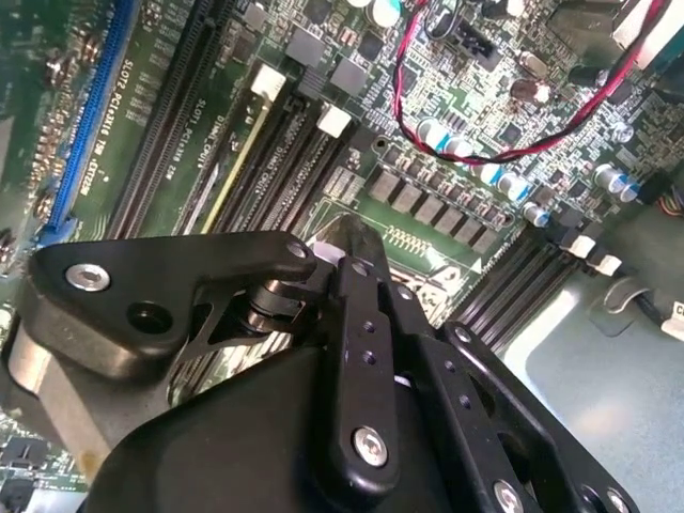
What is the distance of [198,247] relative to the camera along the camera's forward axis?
0.294ft

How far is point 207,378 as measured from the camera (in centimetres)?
18.2

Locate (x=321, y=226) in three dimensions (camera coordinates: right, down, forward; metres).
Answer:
(-0.007, -0.011, 0.154)

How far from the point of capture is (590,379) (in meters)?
0.18

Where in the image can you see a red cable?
(481, 159)

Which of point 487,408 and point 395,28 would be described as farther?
point 395,28

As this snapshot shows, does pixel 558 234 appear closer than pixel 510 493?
No

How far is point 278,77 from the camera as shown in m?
0.10

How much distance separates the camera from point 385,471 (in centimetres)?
6.0

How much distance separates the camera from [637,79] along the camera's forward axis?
14.8 centimetres

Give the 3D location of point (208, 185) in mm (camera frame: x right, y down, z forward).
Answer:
(-43, -23, 136)

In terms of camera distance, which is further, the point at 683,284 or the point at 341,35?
the point at 683,284

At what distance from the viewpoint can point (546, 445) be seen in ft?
0.29

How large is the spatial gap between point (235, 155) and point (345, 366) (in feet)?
0.27

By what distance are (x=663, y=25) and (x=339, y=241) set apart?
0.11m

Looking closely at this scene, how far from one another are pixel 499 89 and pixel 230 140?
0.294ft

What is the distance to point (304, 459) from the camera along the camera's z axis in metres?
0.06

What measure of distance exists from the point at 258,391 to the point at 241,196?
0.08 m
